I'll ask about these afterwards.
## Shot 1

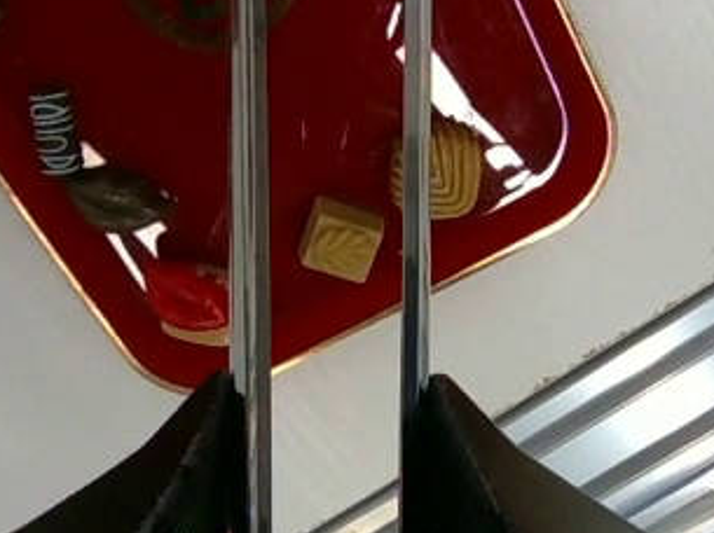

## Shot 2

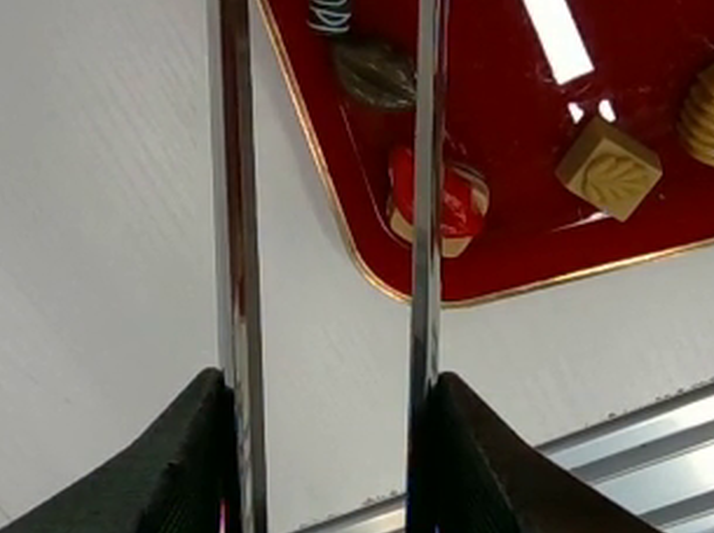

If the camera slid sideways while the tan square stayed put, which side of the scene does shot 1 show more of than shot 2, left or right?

right

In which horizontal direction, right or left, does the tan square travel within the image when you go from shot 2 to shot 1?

left

